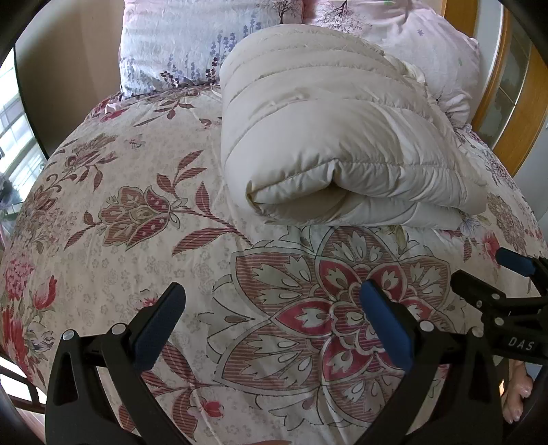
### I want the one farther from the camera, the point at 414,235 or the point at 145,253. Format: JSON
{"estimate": "point at 414,235"}

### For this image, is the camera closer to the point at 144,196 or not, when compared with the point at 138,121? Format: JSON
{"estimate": true}

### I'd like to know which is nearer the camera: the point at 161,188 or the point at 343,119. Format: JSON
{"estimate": "point at 343,119"}

